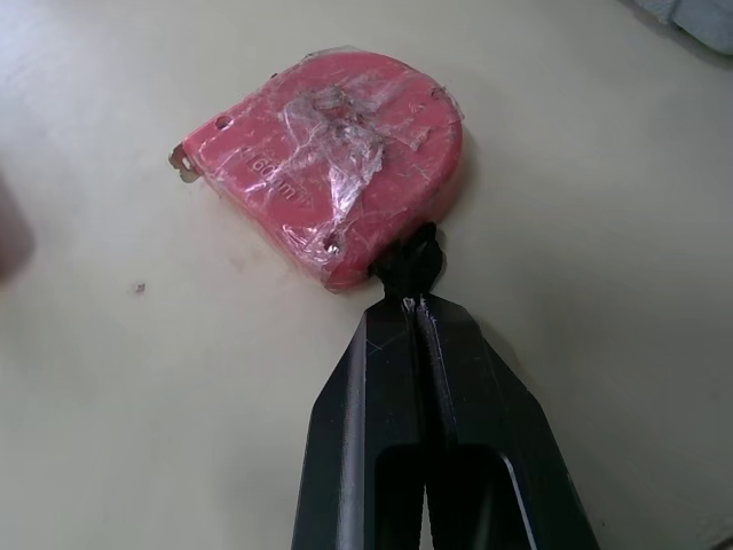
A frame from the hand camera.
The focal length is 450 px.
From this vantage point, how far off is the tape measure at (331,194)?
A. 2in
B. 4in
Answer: B.
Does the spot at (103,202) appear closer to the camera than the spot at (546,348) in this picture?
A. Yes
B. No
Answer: B.
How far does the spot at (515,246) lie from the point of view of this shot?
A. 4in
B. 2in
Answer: A.
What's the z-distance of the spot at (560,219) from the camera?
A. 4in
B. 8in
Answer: A.
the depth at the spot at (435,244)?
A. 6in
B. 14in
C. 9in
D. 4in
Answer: D.
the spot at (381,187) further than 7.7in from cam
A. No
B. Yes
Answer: A.
